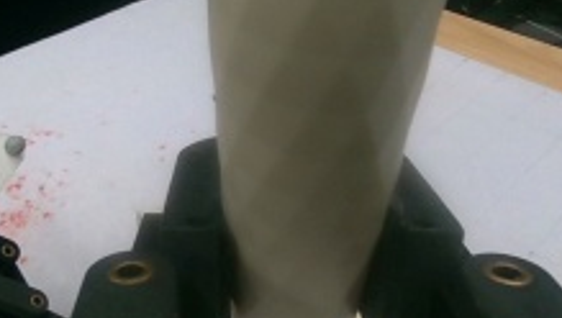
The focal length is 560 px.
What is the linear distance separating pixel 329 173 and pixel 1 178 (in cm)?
11.6

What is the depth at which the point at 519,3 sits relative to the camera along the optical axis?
1.809 meters

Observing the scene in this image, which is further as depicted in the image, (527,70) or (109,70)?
(527,70)

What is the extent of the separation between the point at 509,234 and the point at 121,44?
321mm

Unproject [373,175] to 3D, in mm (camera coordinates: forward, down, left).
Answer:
(71, 2, -11)

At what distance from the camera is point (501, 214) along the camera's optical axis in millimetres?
308

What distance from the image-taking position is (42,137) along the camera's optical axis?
358 mm

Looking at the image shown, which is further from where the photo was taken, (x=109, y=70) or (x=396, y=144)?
(x=109, y=70)

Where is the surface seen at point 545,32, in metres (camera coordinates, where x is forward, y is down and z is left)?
(1.826, -0.401, -0.832)

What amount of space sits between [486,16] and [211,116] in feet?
5.235

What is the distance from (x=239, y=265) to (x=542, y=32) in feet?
6.484

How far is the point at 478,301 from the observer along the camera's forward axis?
67mm

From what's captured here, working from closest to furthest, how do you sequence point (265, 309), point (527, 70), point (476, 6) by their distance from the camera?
1. point (265, 309)
2. point (527, 70)
3. point (476, 6)

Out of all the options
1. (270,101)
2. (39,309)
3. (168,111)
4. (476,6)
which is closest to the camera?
(270,101)

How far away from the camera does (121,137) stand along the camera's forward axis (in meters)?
0.359

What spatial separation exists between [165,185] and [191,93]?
0.097 metres

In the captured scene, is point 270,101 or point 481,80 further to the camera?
point 481,80

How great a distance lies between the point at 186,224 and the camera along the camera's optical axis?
0.078 meters

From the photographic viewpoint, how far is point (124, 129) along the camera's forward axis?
0.365m

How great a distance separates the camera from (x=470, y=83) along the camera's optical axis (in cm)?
40.7

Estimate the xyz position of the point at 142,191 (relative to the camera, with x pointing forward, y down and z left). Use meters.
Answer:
(0.320, 0.019, 0.081)

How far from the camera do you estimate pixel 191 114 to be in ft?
1.240

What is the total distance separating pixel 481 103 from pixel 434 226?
13.11 inches
